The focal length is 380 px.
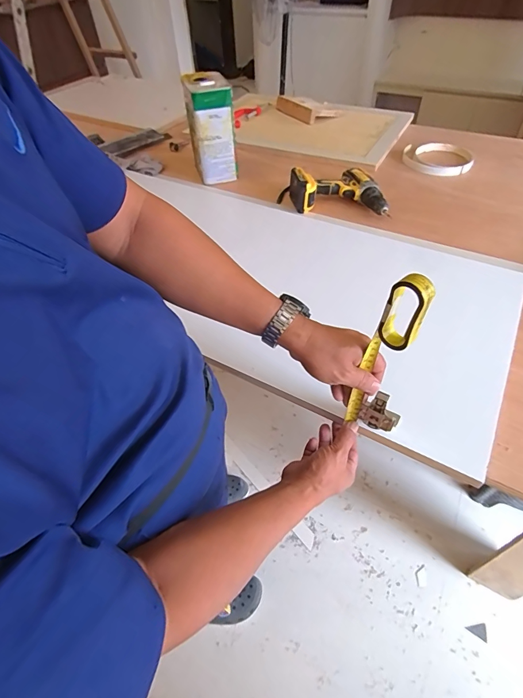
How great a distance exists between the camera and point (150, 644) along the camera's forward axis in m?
0.255

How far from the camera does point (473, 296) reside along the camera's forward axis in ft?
2.318

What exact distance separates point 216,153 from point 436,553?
4.287 feet

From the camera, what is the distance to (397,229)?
0.878m

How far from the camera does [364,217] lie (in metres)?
0.929

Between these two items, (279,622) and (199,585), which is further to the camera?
(279,622)

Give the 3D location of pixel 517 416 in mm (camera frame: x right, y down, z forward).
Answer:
(377, 99, 558)

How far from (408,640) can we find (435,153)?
4.484 feet

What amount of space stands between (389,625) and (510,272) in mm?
942

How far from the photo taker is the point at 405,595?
3.469ft

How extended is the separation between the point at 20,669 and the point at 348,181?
102.7 centimetres

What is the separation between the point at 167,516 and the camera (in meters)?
0.361

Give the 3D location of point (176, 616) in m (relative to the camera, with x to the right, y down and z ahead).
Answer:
(-0.063, 0.200, 0.283)

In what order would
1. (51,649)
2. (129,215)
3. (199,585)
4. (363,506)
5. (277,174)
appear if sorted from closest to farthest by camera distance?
(51,649)
(199,585)
(129,215)
(277,174)
(363,506)

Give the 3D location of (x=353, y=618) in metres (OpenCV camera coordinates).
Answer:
(0.249, 0.732, 1.029)

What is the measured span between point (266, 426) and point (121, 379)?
1159mm

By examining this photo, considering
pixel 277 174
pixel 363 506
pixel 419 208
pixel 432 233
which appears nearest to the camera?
pixel 432 233

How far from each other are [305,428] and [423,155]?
3.183 ft

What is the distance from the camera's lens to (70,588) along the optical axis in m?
0.201

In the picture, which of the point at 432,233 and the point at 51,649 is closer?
the point at 51,649

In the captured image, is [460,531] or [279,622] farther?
[460,531]

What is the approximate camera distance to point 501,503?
1.156 meters

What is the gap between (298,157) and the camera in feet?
3.849
